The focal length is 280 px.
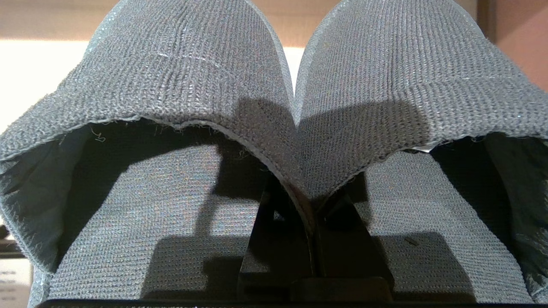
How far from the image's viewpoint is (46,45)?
0.57m

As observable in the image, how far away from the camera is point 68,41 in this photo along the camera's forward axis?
1.858 ft

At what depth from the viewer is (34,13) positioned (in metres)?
0.57

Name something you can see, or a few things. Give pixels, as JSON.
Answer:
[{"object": "slippers", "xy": [180, 86]}]

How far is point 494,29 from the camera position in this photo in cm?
55.5

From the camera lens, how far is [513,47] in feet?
1.69

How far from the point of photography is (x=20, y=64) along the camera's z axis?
1.851 feet

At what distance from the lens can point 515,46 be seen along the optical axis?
51.1 cm
